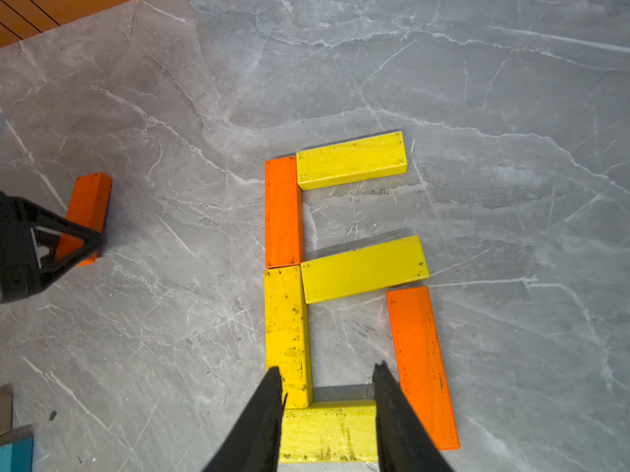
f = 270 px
(1) remaining gripper advance to the bottom yellow block located at (327, 433) in inches?
Solution: 1.4 in
(2) What vertical offset, in the gripper frame, lies between the bottom yellow block located at (327, 433) and the gripper's approach axis in inches?
Solution: down by 3.9 in
